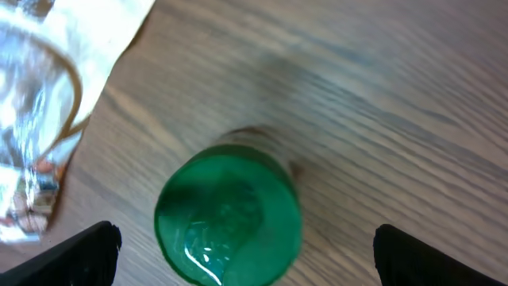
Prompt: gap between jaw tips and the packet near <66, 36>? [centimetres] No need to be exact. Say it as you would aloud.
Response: seventeen centimetres

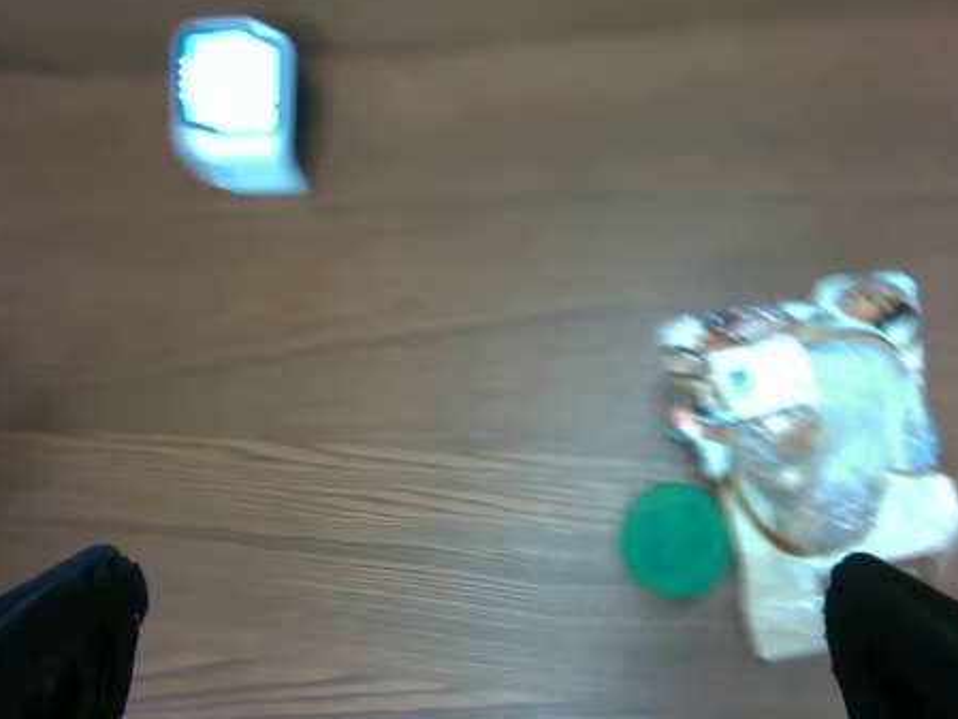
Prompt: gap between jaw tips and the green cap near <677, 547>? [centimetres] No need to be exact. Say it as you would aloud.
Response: thirty-four centimetres

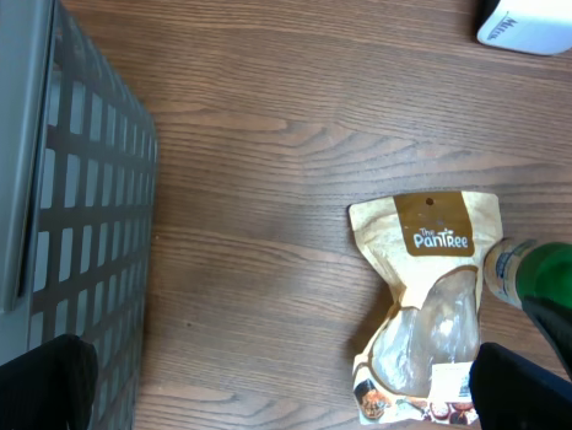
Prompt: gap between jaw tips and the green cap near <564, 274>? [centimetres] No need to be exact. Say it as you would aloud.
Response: thirty-two centimetres

